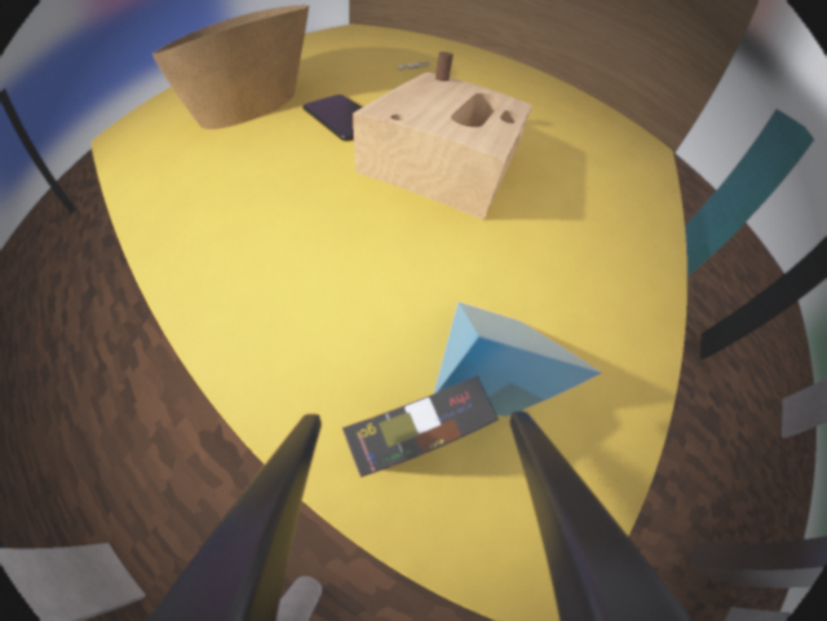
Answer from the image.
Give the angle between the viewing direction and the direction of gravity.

28 degrees.

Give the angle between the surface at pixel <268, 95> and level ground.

75 degrees.

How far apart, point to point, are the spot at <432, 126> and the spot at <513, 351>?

21.8 centimetres.

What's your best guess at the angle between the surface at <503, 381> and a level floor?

90 degrees.

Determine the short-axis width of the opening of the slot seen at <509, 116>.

1.7 centimetres.

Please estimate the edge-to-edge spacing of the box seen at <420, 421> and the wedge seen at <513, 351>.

0.5 centimetres.

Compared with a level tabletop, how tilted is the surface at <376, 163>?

90 degrees.

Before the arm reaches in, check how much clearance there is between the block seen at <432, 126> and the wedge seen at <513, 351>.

9.8 centimetres.

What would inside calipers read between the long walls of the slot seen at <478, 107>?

3.3 centimetres.

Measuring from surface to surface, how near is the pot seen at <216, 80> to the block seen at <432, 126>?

19.8 centimetres.

